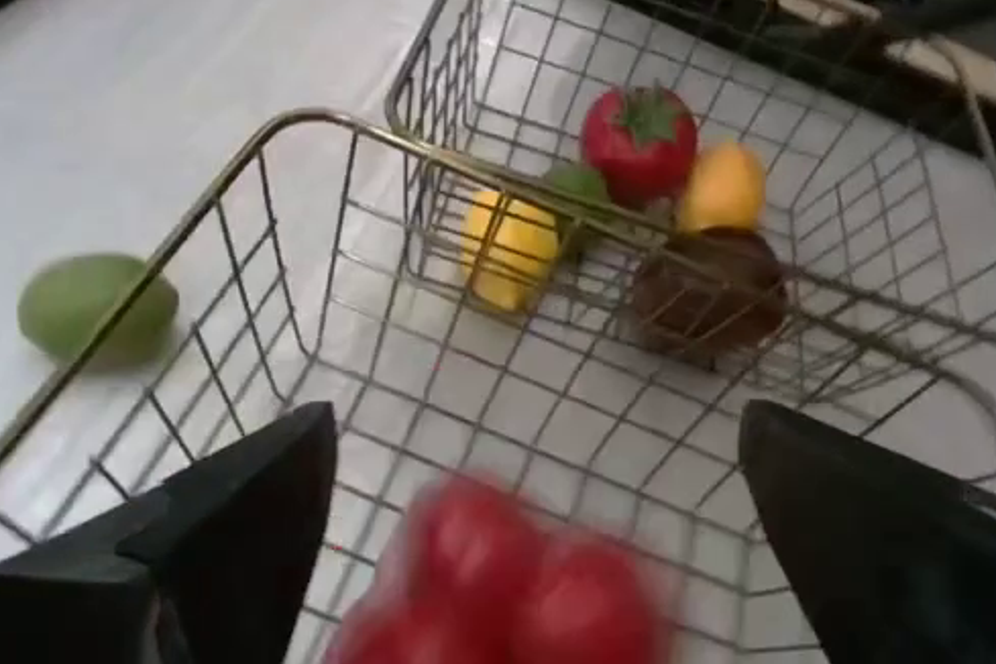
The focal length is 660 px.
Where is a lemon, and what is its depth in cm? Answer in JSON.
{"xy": [724, 198], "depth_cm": 35.5}
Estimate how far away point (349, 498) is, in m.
0.29
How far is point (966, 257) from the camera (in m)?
0.48
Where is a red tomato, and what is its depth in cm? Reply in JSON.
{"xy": [638, 129], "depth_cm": 34.9}
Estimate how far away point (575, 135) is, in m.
0.45
